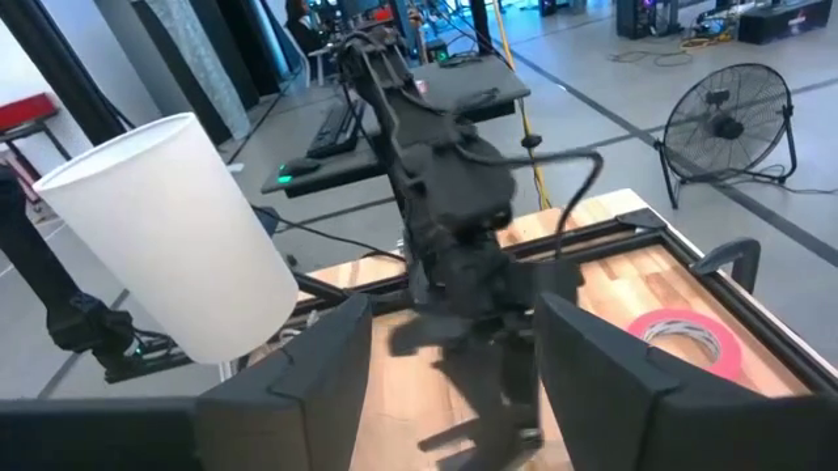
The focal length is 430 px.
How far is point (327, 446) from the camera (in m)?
0.067
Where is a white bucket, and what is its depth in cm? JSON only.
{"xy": [164, 236], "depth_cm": 40.2}
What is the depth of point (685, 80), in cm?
330.0
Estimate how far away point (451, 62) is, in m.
1.505
